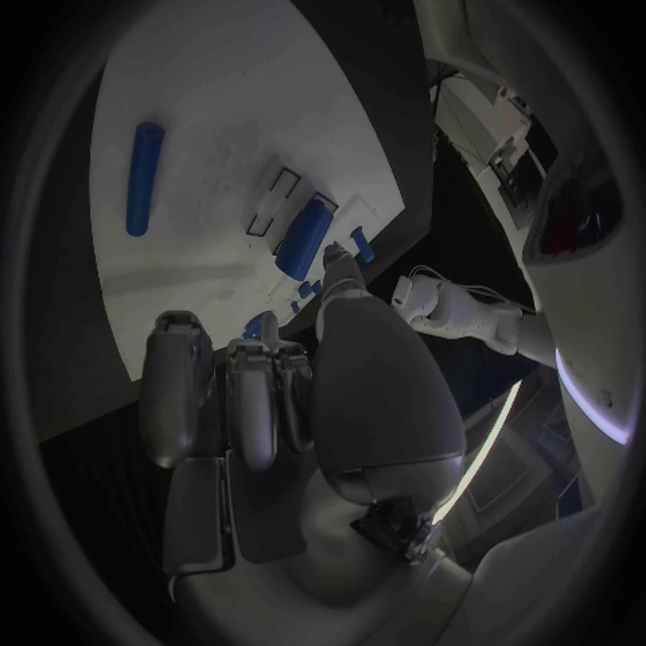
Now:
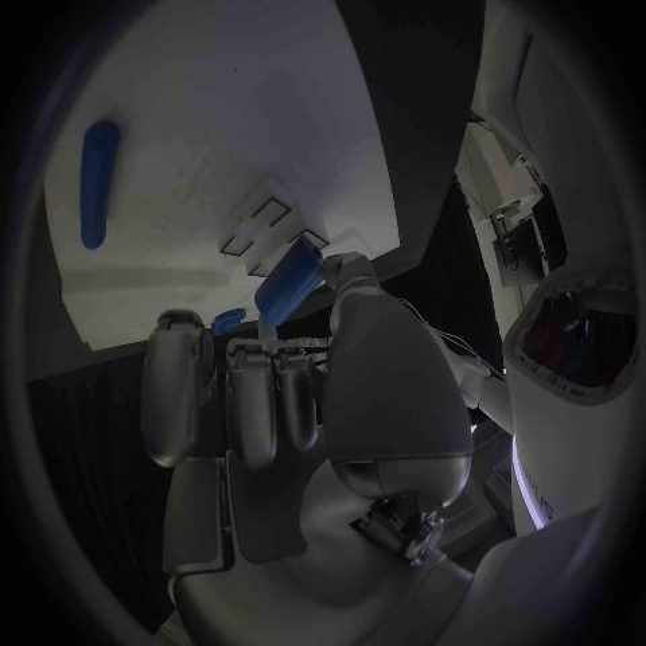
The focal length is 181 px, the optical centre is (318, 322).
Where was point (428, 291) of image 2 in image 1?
[446, 258]
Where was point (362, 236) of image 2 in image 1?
[367, 202]
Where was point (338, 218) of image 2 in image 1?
[342, 186]
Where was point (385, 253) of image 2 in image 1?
[393, 219]
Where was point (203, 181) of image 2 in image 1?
[228, 167]
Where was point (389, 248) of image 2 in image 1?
[396, 212]
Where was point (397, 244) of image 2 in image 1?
[402, 206]
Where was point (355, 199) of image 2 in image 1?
[353, 163]
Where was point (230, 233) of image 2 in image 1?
[253, 212]
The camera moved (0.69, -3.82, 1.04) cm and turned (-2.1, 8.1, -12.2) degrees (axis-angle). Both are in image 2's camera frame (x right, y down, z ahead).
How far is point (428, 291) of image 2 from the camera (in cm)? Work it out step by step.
In image 1: (446, 258)
Lens distortion: too large to triangulate
Depth ≈ 111.5 cm
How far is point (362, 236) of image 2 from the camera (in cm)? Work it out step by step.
In image 1: (367, 202)
Lens distortion: too large to triangulate
Depth ≈ 21.2 cm
